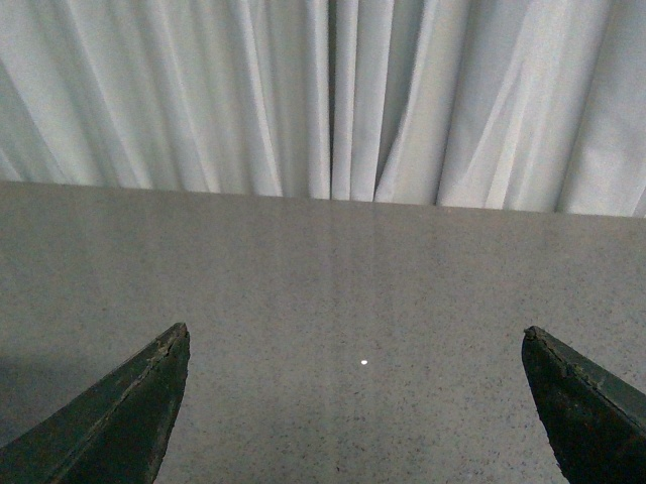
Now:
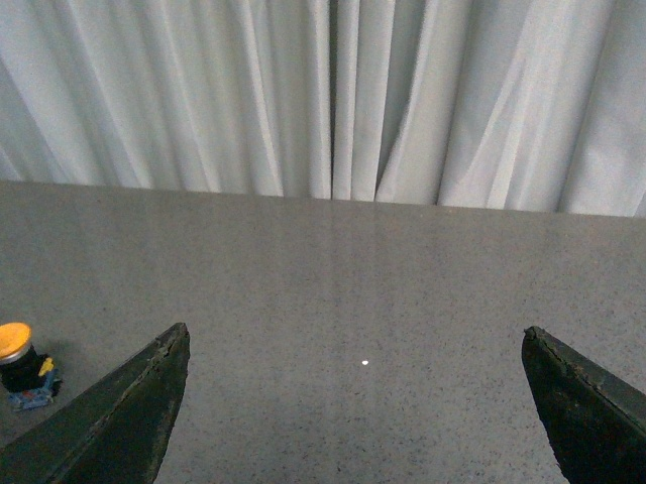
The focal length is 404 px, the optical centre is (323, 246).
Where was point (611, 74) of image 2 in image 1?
[609, 74]
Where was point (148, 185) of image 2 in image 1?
[148, 185]
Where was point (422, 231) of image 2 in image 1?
[421, 231]
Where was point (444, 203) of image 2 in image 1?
[443, 203]
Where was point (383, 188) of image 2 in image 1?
[381, 188]
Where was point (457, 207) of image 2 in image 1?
[456, 207]
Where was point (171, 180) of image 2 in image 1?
[170, 181]
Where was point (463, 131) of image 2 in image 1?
[462, 131]
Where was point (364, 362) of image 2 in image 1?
[363, 362]
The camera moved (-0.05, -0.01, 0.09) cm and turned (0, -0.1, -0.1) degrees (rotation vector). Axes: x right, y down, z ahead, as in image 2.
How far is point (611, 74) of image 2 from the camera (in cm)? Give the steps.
In image 1: (609, 74)
Lens distortion: small
Corrected for the turn = (609, 74) rotated by (0, 0.1, 0.1) degrees = (610, 74)
Parallax in x = 610 − 611 = -1 px, too small to triangulate
Depth ≈ 49.7 cm
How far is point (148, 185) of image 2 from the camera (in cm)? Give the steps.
In image 1: (148, 185)
Lens distortion: small
Corrected for the turn = (148, 185) rotated by (0, 0.1, 0.1) degrees = (149, 185)
Parallax in x = 149 − 148 = 1 px, too small to triangulate
Depth ≈ 75.3 cm
